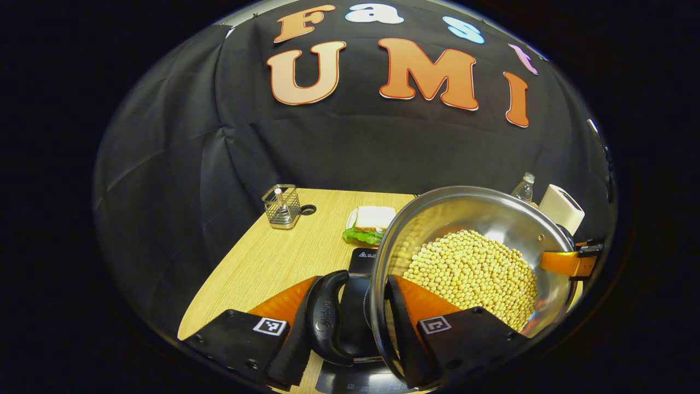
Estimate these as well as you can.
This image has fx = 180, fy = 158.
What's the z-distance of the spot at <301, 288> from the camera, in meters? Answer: 0.112 m
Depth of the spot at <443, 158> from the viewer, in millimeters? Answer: 516 mm
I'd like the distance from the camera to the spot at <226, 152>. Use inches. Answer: 23.0 in
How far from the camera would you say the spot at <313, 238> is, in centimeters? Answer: 40.9 cm
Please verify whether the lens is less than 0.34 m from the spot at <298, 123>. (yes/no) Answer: no
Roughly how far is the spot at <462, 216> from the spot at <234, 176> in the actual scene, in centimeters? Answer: 79.5 cm
